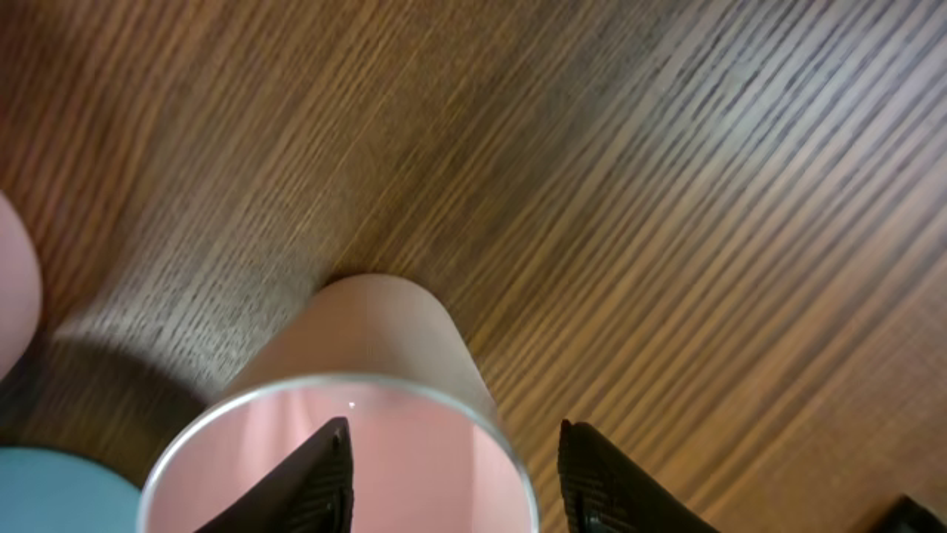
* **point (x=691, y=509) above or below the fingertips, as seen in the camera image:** below
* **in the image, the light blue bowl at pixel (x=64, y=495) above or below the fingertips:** below
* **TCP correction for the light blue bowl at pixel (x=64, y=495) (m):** 0.138 left, then 0.067 down
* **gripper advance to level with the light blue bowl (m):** 0.042
